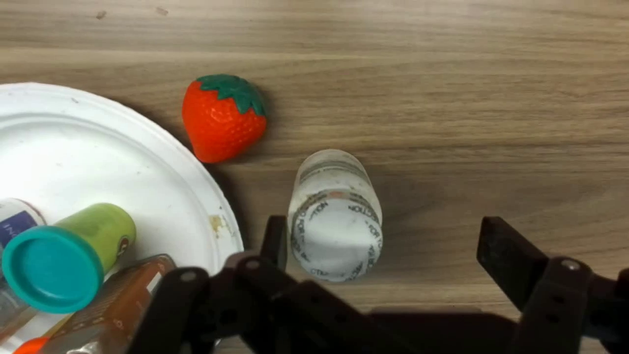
Prompt: How far is the teal-lidded green tub at (73, 256) from the point at (425, 303) in mm? Reply in plain English.
Response: The 3D distance between the teal-lidded green tub at (73, 256) and the point at (425, 303) comes to 225mm.

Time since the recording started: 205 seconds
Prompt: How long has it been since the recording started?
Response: 205 seconds

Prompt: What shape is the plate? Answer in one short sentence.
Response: The plate is round.

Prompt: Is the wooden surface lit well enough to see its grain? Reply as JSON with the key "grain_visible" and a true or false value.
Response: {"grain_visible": true}

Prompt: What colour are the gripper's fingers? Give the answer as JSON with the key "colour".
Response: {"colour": "black"}

